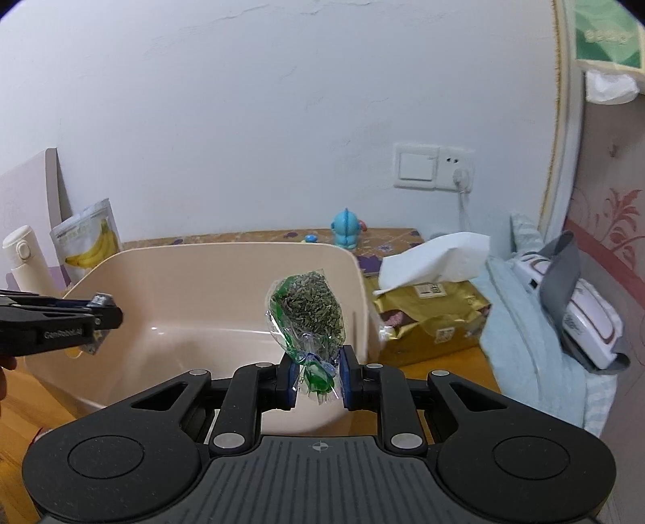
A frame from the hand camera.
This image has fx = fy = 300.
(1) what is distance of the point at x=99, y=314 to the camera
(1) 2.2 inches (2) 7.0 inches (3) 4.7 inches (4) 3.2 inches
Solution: 2
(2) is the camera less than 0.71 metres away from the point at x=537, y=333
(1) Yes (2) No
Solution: 1
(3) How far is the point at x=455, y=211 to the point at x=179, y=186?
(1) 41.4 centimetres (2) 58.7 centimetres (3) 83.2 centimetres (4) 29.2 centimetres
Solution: 2
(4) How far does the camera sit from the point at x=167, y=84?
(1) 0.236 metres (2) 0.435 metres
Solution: 2
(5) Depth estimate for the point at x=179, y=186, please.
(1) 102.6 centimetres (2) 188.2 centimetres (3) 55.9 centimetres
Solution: 3
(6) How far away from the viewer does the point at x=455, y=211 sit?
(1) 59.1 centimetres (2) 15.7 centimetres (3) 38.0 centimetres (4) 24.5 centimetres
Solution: 1
